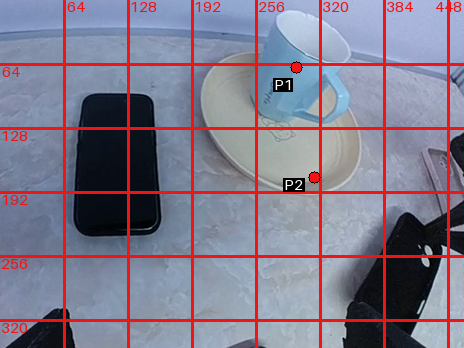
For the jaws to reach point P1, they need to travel 3.3 inches to the right, 1.8 inches up and 9.1 inches forward.
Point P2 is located 11.0 inches from the end effector's fingertips.
